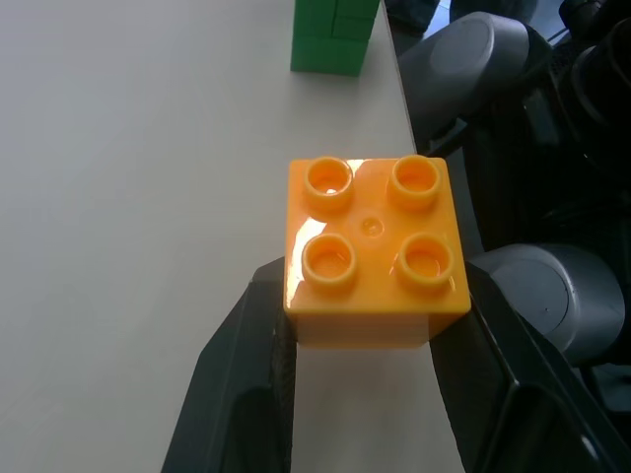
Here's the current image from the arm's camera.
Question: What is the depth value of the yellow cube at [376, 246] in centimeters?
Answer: 7.4 centimetres from the camera.

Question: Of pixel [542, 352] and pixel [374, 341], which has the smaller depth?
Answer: Pixel [542, 352] is nearer.

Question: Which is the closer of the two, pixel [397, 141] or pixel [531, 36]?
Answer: It looks like pixel [397, 141] is nearer.

